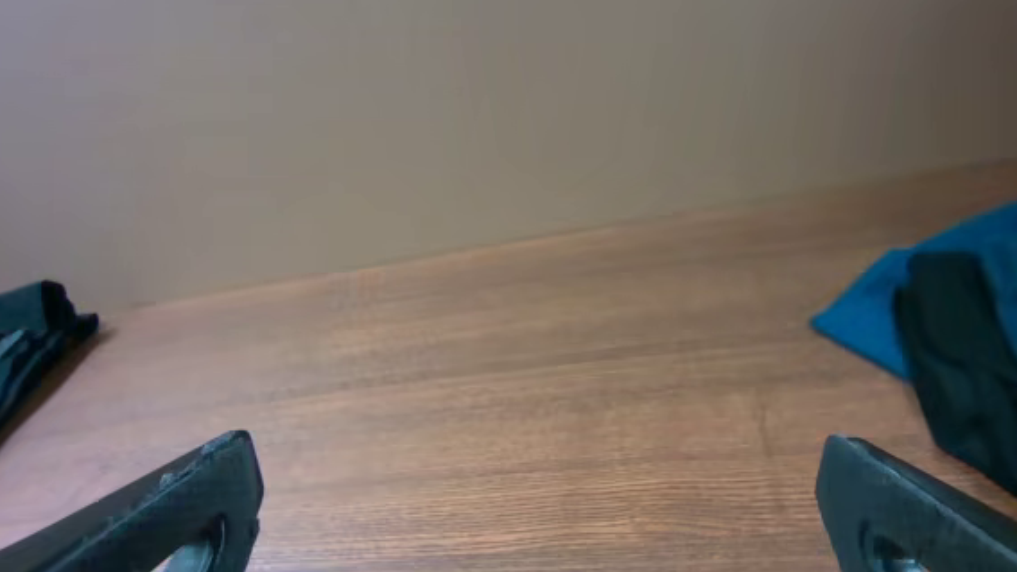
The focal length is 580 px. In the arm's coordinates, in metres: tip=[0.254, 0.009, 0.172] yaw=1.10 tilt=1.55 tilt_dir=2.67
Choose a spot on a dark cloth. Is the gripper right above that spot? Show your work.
Dark cloth: at (1001, 429)
Spot straight below the gripper: below the image
Error right in the image: about 0.187 m
Error up in the image: about 0.146 m
Image right, in the arm's axes = (cos(yaw), sin(yaw)) = (cos(1.10), sin(1.10)) = (0.454, 0.891)
Image up, in the arm's axes = (-sin(yaw), cos(yaw)) = (-0.891, 0.454)
Move = error right * image right + error up * image up = 0.187 * (0.454, 0.891) + 0.146 * (-0.891, 0.454) = (-0.045, 0.233) m
Target = tip + move = (0.254, 0.009) + (-0.045, 0.233) = (0.209, 0.242) m
Length of the move = sqrt((-0.045)^2 + 0.233^2) = 0.237 m
Lined up (within 0.02 m)? 0.237 >= 0.02, so no
